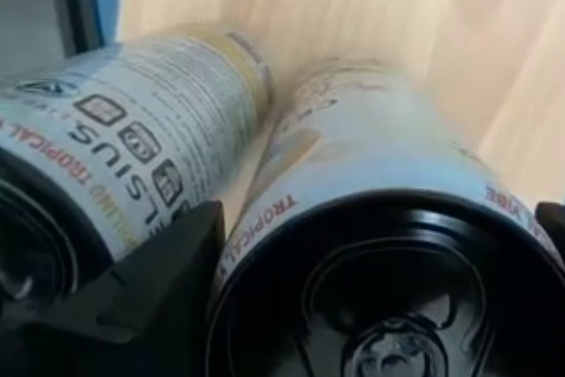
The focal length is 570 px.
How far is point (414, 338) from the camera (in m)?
0.078
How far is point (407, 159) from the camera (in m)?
0.087
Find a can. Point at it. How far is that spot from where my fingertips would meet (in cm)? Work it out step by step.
Where the fingertips would meet: pixel (388, 227), depth ≈ 10.9 cm
Can: pixel (398, 342), depth ≈ 7.8 cm
Ahead = object depth - fingertip depth = 7.8 - 10.9 = -3.1 cm
Right of the fingertips ≈ -0.2 cm
Down from the fingertips ≈ 1.1 cm
Straight-line distance = sqrt(ahead^2 + right^2 + down^2) = sqrt((-3.1)^2 + (-0.2)^2 + 1.1^2) = 3.3 cm
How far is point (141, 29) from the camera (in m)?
0.214
